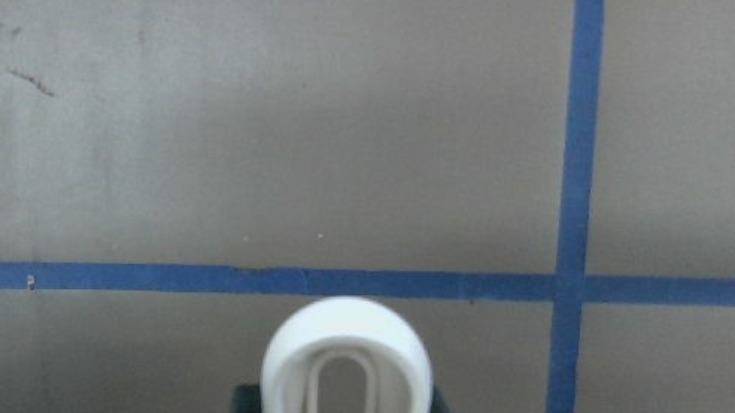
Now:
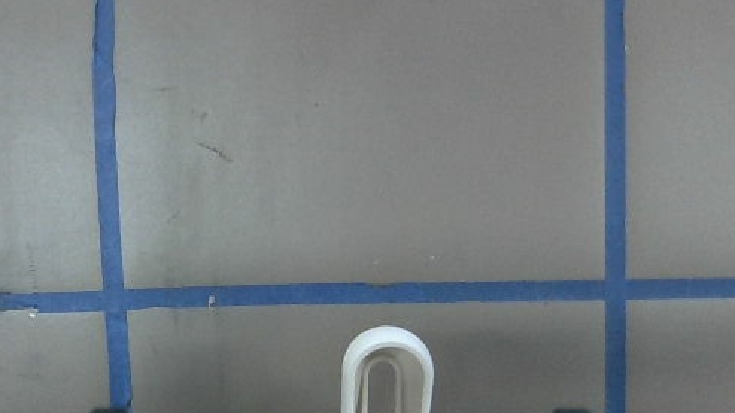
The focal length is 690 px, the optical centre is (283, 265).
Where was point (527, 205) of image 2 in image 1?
[453, 168]
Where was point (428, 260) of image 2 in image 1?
[315, 238]
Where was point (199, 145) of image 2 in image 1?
[10, 73]
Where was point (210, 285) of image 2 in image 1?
[29, 261]
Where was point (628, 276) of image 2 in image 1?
[588, 271]
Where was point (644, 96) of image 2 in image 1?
[632, 16]
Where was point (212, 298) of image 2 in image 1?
[31, 279]
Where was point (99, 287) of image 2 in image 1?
out of view
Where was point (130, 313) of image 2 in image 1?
out of view
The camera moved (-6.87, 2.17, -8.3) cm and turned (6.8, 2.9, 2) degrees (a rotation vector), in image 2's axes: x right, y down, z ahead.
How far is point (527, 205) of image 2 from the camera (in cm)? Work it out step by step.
In image 1: (453, 168)
Lens distortion: small
Corrected for the turn = (453, 168) rotated by (-6.8, -2.9, -2) degrees = (413, 246)
Disparity in x = 413 − 527 = -114 px
Pixels from centre = 413 − 283 = 130 px
Depth = (focal length × move right − pixels from centre × move ahead) / disparity = (690 × (-6.87) − 130 × (-8.3)) / (-114) = (-4740.3 − (-1079)) / (-114) = -3661.3 / (-114) = 32.1 cm
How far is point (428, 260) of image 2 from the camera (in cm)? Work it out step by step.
In image 1: (315, 238)
Lens distortion: small
Corrected for the turn = (315, 238) rotated by (-6.8, -2.9, -2) degrees = (281, 320)
Disparity in x = 281 − 428 = -147 px
Pixels from centre = 281 − 283 = -2 px
Depth = (focal length × move right − pixels from centre × move ahead) / disparity = (690 × (-6.87) − (-2) × (-8.3)) / (-147) = (-4740.3 − 16.6) / (-147) = -4756.9 / (-147) = 32.4 cm
